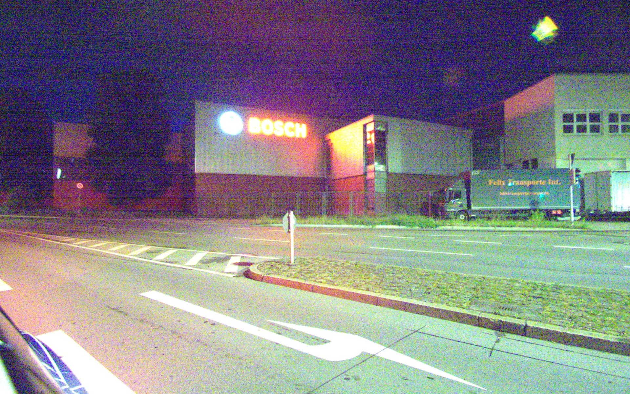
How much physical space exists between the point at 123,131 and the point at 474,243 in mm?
37409

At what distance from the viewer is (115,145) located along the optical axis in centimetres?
3642

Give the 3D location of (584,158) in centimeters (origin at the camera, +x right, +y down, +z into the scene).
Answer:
(2224, -294, 2649)

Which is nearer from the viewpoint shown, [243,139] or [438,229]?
[438,229]

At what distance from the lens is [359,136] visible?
108ft

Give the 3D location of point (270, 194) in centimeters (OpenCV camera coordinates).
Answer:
(-442, -19, 3686)

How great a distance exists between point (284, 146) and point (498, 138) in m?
22.7

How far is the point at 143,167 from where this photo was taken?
36215 millimetres

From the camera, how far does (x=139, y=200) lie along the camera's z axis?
45311 millimetres

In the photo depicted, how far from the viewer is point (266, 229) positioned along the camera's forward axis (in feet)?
60.2

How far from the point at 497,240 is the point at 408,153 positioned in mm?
21631

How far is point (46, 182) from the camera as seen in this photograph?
167 feet

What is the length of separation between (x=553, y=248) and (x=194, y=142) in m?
31.2

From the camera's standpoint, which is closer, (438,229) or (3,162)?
(438,229)

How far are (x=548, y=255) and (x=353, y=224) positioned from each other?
36.7ft

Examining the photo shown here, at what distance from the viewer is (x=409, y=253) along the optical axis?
913 cm

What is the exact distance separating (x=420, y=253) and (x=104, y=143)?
1488 inches

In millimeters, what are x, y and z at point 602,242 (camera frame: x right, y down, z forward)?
(10322, 1580, 11540)

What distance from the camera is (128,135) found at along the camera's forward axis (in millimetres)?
36970

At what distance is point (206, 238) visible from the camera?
13.5 m

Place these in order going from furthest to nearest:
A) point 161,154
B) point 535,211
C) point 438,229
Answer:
point 161,154, point 535,211, point 438,229

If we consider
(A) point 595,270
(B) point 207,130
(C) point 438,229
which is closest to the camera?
(A) point 595,270

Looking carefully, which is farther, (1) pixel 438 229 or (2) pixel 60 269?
(1) pixel 438 229
